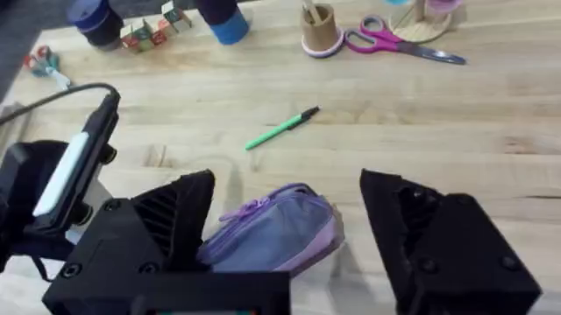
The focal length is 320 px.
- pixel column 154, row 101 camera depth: 68.3cm
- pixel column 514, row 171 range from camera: 42.7cm
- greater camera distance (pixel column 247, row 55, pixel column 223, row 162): pixel column 247, row 55
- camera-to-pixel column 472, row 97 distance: 48.3cm
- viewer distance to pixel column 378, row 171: 48.1cm
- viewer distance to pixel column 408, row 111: 50.5cm
